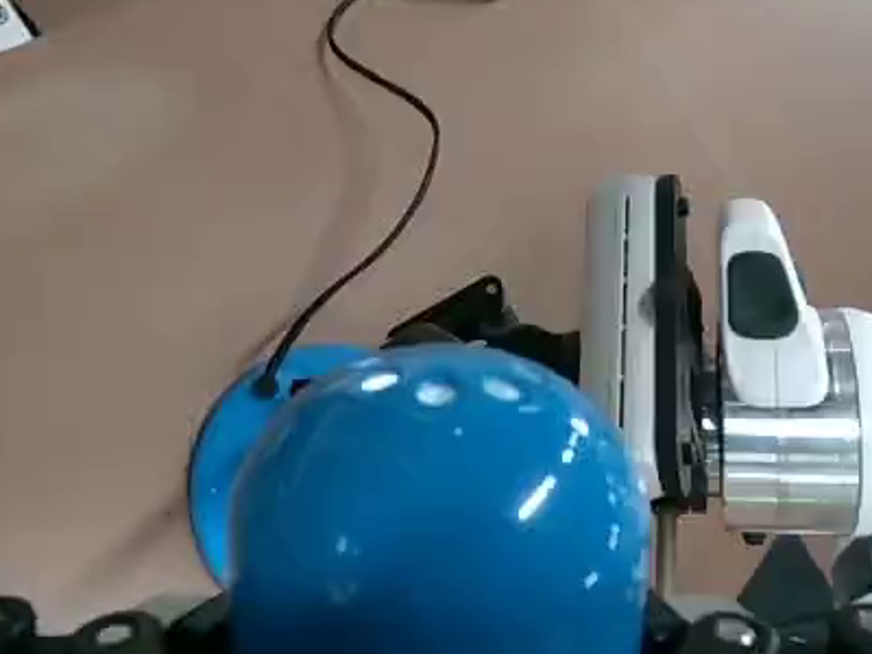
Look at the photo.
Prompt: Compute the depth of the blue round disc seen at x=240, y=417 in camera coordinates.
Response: 40.6 centimeters.

